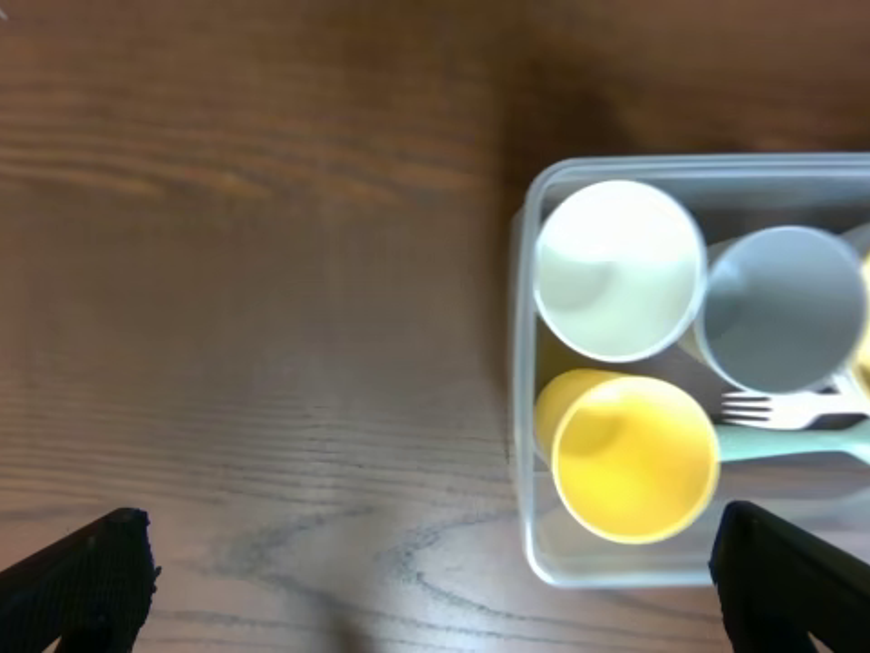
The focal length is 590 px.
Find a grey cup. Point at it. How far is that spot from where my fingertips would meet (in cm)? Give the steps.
Where the fingertips would meet: pixel (415, 536), depth ~ 9.5 cm
Grey cup: pixel (776, 329), depth ~ 28.1 cm
Forward = object depth - fingertip depth = 28.1 - 9.5 = 18.6 cm
Right of the fingertips ~ 17.2 cm
Down from the fingertips ~ -3.3 cm
Distance = sqrt(forward**2 + right**2 + down**2) = sqrt(18.6**2 + 17.2**2 + (-3.3)**2) = 25.5 cm
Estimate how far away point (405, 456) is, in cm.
35.1
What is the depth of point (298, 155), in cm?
33.1
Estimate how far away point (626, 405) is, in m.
0.323
